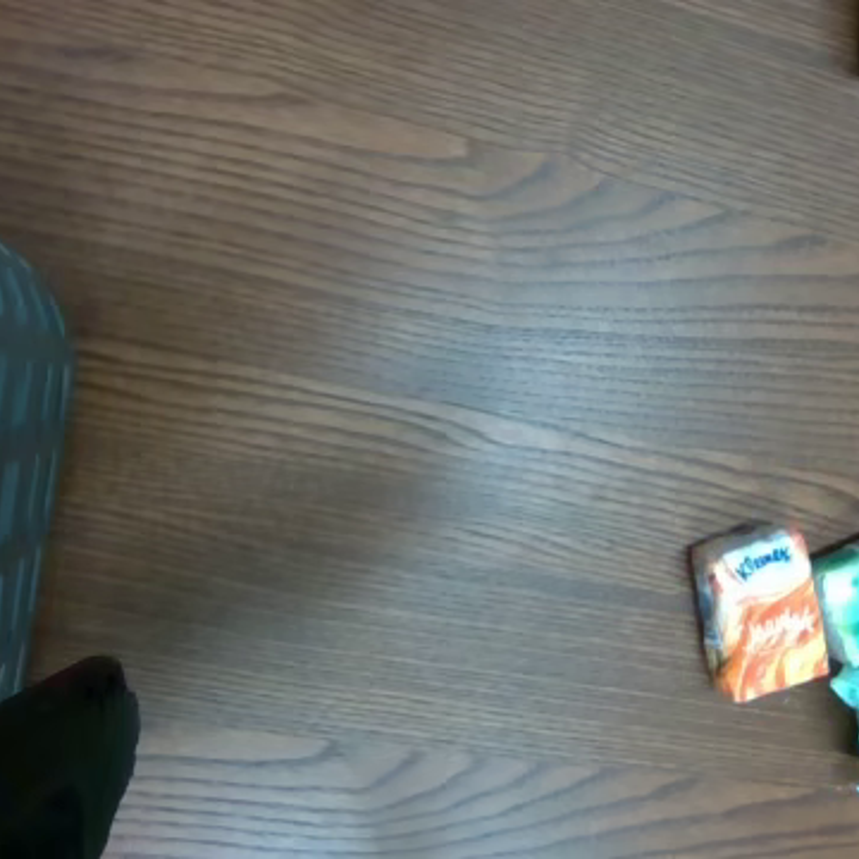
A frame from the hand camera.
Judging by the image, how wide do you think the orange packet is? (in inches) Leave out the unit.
2

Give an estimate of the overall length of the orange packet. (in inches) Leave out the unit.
3

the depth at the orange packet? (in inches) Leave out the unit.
14

